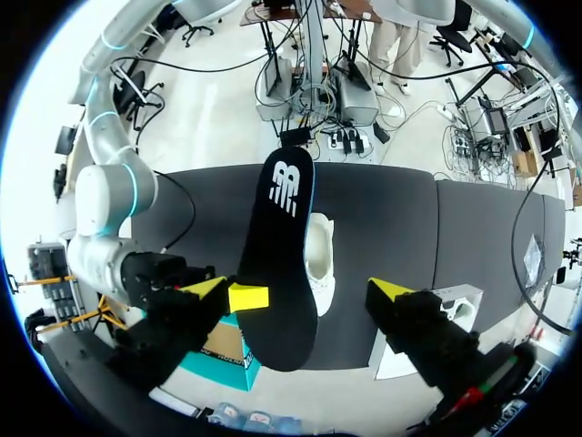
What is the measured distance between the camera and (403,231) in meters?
0.51

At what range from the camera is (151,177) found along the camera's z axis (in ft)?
0.90

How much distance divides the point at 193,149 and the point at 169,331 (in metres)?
1.71

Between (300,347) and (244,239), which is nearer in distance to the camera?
(300,347)

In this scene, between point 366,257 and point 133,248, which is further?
point 366,257

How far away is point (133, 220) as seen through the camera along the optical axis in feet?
2.04

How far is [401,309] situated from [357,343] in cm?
61.5

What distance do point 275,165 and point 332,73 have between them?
48.83 inches

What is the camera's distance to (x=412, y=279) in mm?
497

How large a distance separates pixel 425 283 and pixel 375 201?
0.33 meters

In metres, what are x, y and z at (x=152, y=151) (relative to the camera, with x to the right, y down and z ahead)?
(-1.468, -0.649, 1.498)

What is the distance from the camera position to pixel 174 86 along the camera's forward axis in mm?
1514

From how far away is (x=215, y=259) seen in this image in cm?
56.7

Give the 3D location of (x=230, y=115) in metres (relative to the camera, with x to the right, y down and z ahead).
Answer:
(-0.535, -0.830, 1.387)

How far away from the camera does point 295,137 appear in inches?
47.07

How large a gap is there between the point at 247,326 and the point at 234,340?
20.17 inches

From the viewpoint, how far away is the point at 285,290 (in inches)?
7.03

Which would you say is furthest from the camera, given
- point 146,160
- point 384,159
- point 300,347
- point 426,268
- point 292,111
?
point 146,160

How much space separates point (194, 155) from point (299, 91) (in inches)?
39.71

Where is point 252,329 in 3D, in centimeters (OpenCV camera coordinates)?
(-4.6, 12.5, 17.9)

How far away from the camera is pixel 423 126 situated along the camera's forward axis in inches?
48.21

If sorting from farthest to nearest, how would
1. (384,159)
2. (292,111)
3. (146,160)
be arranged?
(146,160) → (384,159) → (292,111)

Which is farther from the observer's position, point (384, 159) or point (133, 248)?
point (384, 159)
